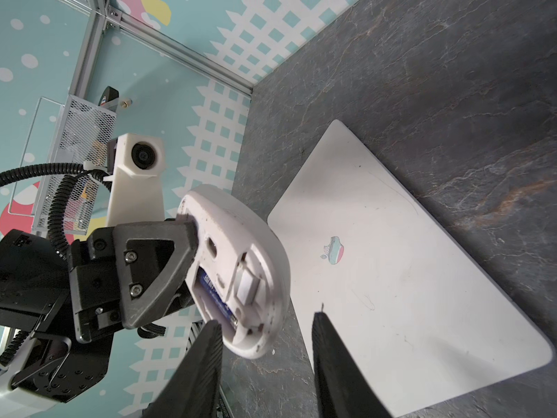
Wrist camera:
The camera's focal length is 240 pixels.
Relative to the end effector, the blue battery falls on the left.
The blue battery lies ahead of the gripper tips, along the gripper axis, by 4.1 cm.
